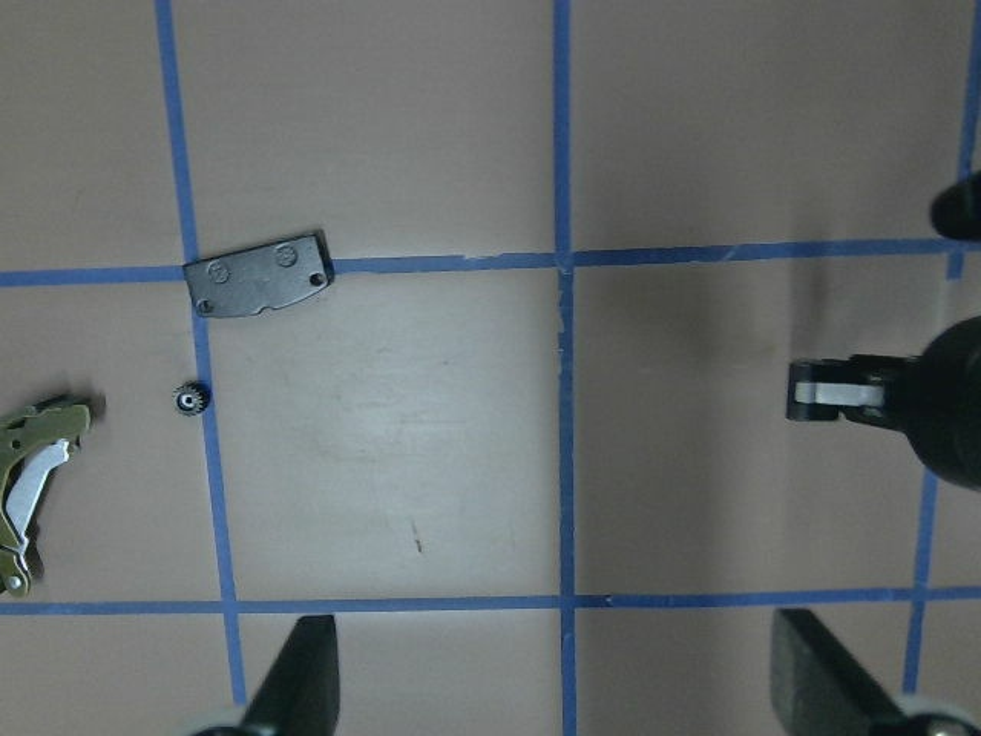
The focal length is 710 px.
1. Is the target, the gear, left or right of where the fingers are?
Left, as far as I can tell.
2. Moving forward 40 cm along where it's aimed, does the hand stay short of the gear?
nope
